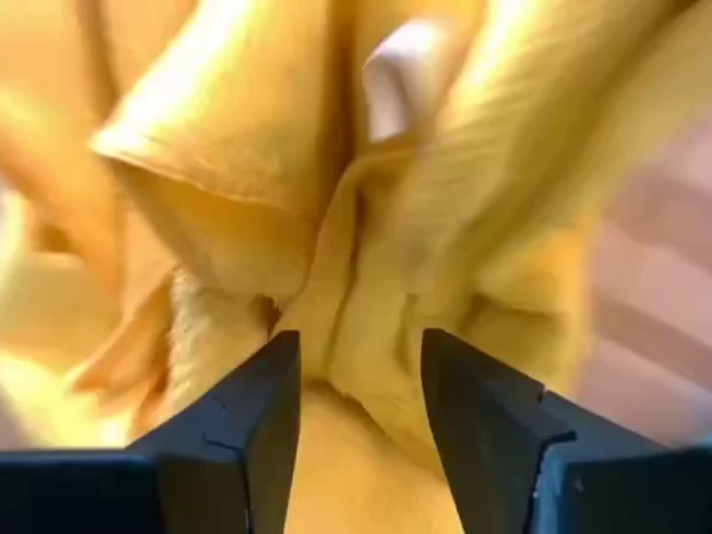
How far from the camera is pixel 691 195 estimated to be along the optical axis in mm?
209

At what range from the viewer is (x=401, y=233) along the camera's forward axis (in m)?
0.117

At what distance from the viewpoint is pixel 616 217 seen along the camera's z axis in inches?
8.20

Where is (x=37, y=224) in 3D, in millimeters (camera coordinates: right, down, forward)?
(-92, -12, 132)

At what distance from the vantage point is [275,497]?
0.074 metres

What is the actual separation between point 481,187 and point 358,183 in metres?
0.030

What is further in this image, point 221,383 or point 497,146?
point 497,146

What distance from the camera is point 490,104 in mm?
104

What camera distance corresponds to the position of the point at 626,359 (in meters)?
0.213

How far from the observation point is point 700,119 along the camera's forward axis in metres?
0.207

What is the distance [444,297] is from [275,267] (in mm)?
44

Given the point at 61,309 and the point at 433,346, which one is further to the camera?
the point at 61,309

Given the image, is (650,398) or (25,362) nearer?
(25,362)

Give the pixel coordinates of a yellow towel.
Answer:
(330, 177)

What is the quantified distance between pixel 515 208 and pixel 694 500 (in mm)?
87

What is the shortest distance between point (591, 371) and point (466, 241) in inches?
5.08

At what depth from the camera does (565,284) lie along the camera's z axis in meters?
0.122

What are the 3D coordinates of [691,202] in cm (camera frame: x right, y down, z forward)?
(14.0, -2.7, 20.9)
